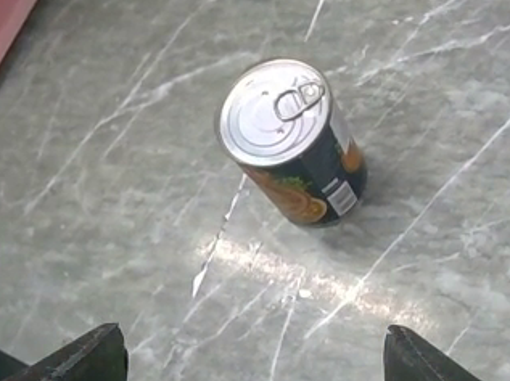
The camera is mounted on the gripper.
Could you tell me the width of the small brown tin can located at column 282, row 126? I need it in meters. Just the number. 0.067
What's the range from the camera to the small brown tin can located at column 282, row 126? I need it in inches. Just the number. 14.8
